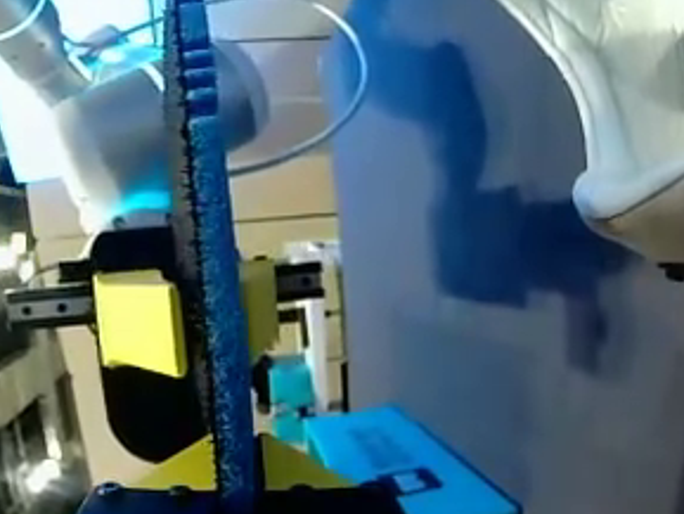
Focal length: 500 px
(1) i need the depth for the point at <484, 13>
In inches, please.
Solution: 15.3 inches
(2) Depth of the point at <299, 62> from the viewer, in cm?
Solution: 209.9 centimeters
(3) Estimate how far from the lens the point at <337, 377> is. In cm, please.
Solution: 198.9 centimeters
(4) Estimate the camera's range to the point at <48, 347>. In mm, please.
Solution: 5732 millimeters
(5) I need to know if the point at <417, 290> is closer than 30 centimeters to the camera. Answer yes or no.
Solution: No
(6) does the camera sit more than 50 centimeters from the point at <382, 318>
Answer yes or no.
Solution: Yes
